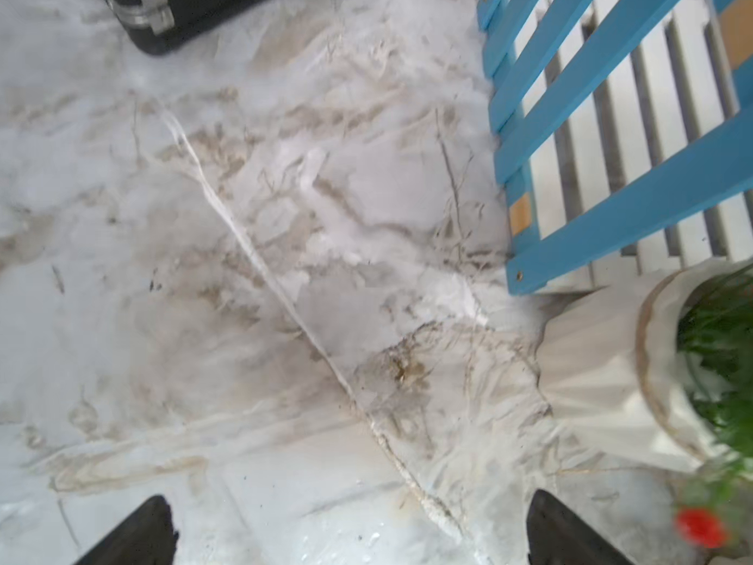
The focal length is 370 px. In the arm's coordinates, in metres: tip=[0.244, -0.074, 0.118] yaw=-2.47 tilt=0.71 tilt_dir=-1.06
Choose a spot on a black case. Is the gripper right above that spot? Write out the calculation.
Black case: pixel (169, 2)
Where the gripper would land: (323, 451)
Gap right in the picture: about -0.094 m
Gap up in the picture: about 0.233 m
Picture right, in the arm's axes = (cos(yaw), sin(yaw)) = (cos(-2.47), sin(-2.47)) = (-0.783, -0.622)
Picture up, in the arm's axes = (-sin(yaw), cos(yaw)) = (0.622, -0.783)
Move = gap right * picture right + gap up * picture up = -0.094 * (-0.783, -0.622) + 0.233 * (0.622, -0.783) = (0.219, -0.124) m
Target = tip + move = (0.244, -0.074) + (0.219, -0.124) = (0.463, -0.198) m
Distance to move = sqrt(0.219^2 + (-0.124)^2) = 0.252 m
Lined up (within 0.02 m)? 0.252 >= 0.02, so no
